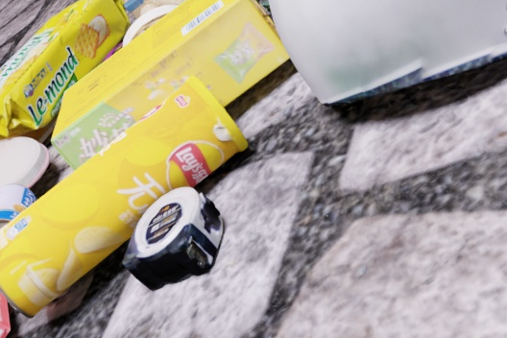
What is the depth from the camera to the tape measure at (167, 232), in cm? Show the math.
Edge pixels: (209, 198), (143, 285)
Actual size parallel to the image plane ~ 7.7 cm
Apparent size = sqrt((209 - 143)**2 + (285 - 198)**2) = 109 px
Focal length ~ 880 px
Depth = focal length * actual size / apparent size = 880 * 7.7 / 109 = 62.2 cm
